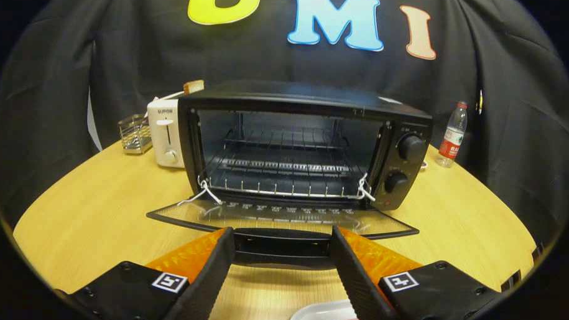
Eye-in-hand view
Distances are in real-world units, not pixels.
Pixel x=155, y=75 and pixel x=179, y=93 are 0.283 m apart.
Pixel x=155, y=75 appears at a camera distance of 0.567 m.
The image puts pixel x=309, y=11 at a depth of 0.493 m.
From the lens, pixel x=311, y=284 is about 0.182 m away.
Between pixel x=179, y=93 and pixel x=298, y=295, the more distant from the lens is pixel x=179, y=93.
